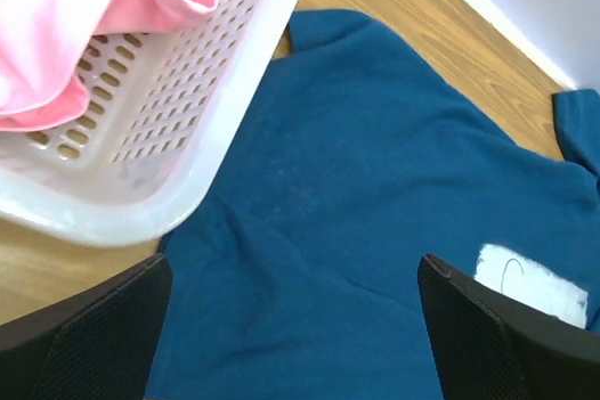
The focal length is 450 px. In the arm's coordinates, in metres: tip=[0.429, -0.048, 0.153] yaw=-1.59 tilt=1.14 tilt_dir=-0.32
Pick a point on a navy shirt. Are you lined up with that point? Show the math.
Navy shirt: pixel (362, 166)
Going straight down, the gripper lands at: (179, 276)
Offset right in the picture ≈ 0.131 m
Offset up in the picture ≈ 0.084 m
Picture right, in the arm's axes = (cos(yaw), sin(yaw)) = (cos(-1.59), sin(-1.59)) = (-0.019, -1.000)
Picture up, in the arm's axes = (-sin(yaw), cos(yaw)) = (1.000, -0.019)
Move = offset right × picture right + offset up × picture up = 0.131 × (-0.019, -1.000) + 0.084 × (1.000, -0.019) = (0.082, -0.133) m
Target = tip + move = (0.429, -0.048) + (0.082, -0.133) = (0.511, -0.181) m
Distance to move = √(0.082² + (-0.133)²) = 0.156 m
Lined up (within 0.02 m)? 0.156 ≥ 0.02, so no
